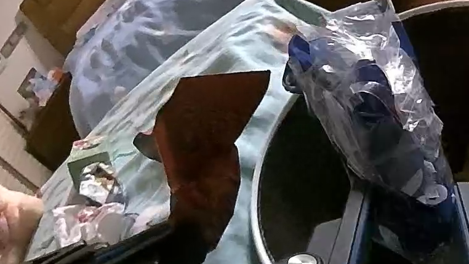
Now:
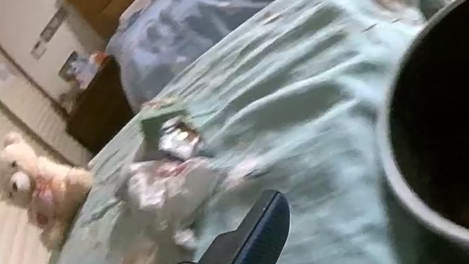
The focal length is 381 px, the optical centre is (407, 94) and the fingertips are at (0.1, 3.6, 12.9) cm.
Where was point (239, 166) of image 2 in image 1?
[144, 213]
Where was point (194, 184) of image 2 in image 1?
[106, 229]
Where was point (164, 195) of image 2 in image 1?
[81, 239]
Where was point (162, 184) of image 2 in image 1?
[80, 229]
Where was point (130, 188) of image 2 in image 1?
[54, 231]
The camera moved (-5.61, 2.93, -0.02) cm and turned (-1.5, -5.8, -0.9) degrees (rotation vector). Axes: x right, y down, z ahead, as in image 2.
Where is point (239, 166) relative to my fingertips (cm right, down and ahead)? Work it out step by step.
Match in image 1: (144, 213)
Lens distortion: too large to triangulate
Depth ~ 25.0 cm
Right of the camera ~ -12.0 cm
Down from the camera ~ 5.2 cm
From the fingertips = (right, down, depth) - fingertips = (-12.0, 5.2, 25.0) - (0.1, 3.6, 12.9) = (-12.1, 1.6, 12.1) cm
Between the fingers? no
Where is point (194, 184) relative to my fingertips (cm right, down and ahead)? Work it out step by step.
Match in image 1: (106, 229)
Lens distortion: too large to triangulate
Depth ~ 23.8 cm
Right of the camera ~ -15.4 cm
Down from the camera ~ 6.5 cm
From the fingertips = (right, down, depth) - fingertips = (-15.4, 6.5, 23.8) - (0.1, 3.6, 12.9) = (-15.5, 2.9, 10.9) cm
Between the fingers? no
